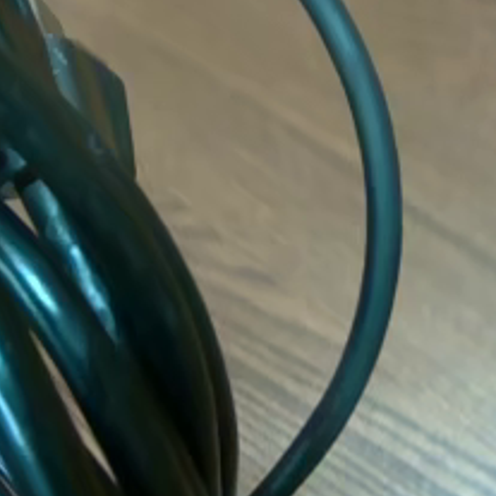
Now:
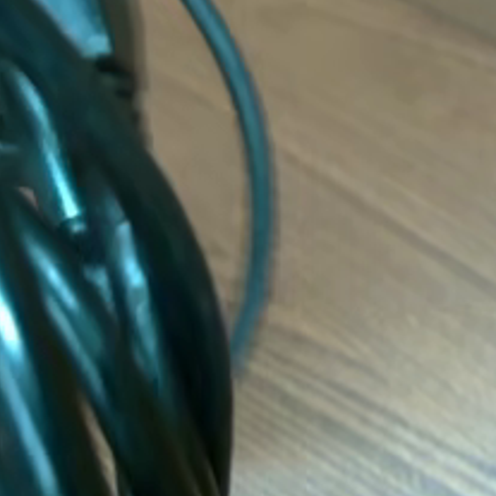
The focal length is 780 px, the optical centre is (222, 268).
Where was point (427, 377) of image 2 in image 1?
[441, 375]
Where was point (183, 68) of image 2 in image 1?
[180, 33]
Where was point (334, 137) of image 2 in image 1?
[342, 108]
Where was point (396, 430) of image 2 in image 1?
[405, 433]
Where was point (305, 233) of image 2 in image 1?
[309, 215]
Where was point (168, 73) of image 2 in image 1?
[165, 41]
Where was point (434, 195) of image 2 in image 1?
[452, 172]
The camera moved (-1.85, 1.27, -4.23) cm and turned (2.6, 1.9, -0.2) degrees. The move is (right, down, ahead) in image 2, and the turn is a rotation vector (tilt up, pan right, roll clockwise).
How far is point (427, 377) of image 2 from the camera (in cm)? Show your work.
In image 1: (441, 375)
Lens distortion: small
With the camera's turn undone = (441, 375) rotated by (-2.6, -1.9, 0.2) degrees = (414, 411)
Shift in y = 411 - 377 = 34 px
Pixels from centre = 411 - 268 = 143 px
Depth = (focal length · move down - pixels from centre · move ahead) / shift = (780 · 1.27 - 143 · (-4.23)) / 34 = (990.6 - (-604.89)) / 34 = 1595.49 / 34 = 46.9 cm
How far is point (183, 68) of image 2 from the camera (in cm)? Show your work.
In image 1: (180, 33)
Lens distortion: small
With the camera's turn undone = (180, 33) rotated by (-2.6, -1.9, 0.2) degrees = (155, 70)
Shift in x = 155 - 183 = -28 px
Pixels from centre = 155 - 222 = -67 px
Depth = (focal length · move right - pixels from centre · move ahead) / shift = (780 · (-1.85) - (-67) · (-4.23)) / (-28) = (-1443 - 283.41) / (-28) = -1726.41 / (-28) = 61.7 cm
